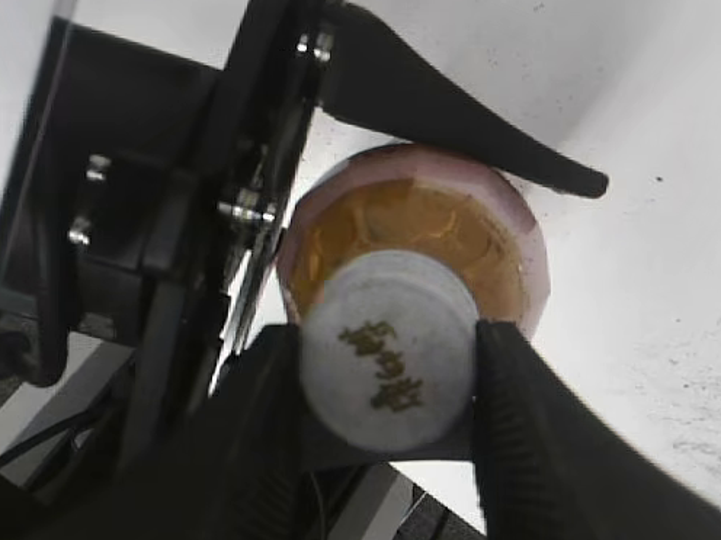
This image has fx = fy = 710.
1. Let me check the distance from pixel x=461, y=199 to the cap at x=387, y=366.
My estimate is 4.8 centimetres.
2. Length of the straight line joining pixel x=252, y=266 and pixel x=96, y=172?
About 4.9 centimetres apart.
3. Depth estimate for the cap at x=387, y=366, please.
About 10.7 centimetres.
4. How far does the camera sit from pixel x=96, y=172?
Estimated at 12.8 centimetres.
